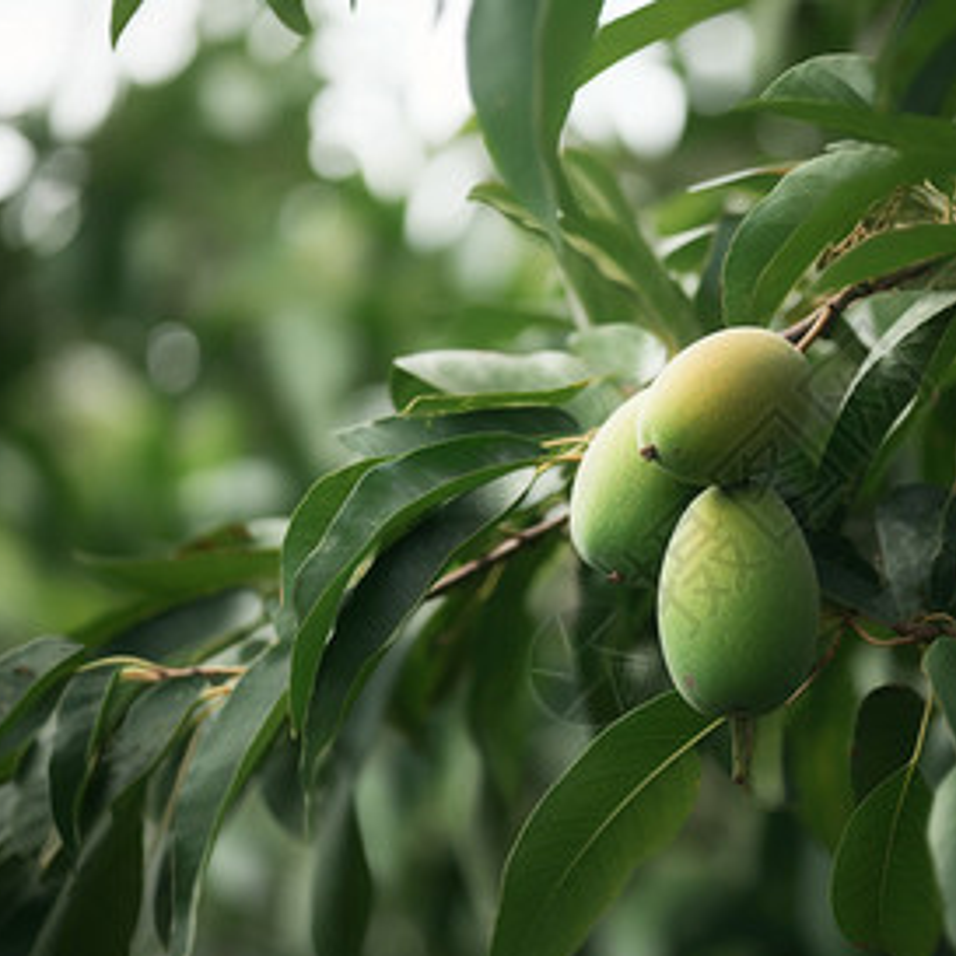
Query: Determine the physical width of the unripe mango at column 737, row 604. In inches, please. Reply in plain English.
Result: The unripe mango at column 737, row 604: about 2.6in.
Query: What's the biggest dimension of the mango cluster (inches)? Reply in plain English.
Result: 6.1in end to end.
Query: Measure the width of the mango cluster from the image. In inches, please. Reply in plain English.
Result: About 3.6in across.
Query: From where this photo was taken, how far away is the unripe mango at column 737, row 604 (inches)? Reply in plain English.
Result: It's about 39.6in away.
Query: Give me the range from the camera to the mango cluster. In inches, please. Reply in plain English.
Result: Somewhere near 40.5in.
Query: What's the physical length of the unripe mango at column 737, row 604 (inches)? Reply in plain English.
Result: I'd say 3.7in.
